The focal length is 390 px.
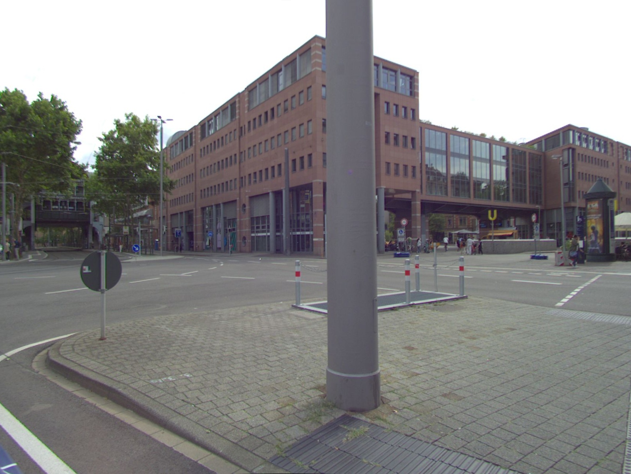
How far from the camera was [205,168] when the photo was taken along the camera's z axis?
59.0 meters

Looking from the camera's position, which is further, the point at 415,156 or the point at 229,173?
the point at 229,173

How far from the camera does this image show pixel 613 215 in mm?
26156

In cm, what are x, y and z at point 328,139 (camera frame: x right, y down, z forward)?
(11, -84, 351)

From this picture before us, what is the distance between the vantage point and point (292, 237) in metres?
42.4

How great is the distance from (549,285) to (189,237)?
63737mm

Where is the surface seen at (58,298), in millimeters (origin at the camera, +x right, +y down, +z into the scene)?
(-7142, 1659, 10479)

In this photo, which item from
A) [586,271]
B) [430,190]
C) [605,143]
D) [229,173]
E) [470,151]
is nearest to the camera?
[586,271]

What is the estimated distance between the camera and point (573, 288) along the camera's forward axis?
11.3m

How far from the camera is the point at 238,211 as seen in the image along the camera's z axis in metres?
50.0

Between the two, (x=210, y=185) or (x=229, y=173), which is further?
(x=210, y=185)

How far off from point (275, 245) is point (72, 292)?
1276 inches

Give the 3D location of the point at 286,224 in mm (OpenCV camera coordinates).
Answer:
(-2846, -1205, 37724)

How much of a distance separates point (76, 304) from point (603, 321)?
11297 mm

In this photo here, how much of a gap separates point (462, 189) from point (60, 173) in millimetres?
56431

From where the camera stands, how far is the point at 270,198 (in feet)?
143

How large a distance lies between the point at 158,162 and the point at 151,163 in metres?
1.80

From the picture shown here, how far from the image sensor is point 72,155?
36.0 m

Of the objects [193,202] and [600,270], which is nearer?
[600,270]

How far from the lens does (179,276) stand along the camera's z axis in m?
16.4

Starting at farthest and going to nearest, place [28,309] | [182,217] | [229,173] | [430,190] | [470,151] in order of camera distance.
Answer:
[182,217] > [470,151] > [430,190] > [229,173] > [28,309]

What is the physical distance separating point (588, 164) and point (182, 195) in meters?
72.3

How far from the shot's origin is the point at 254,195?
1832 inches
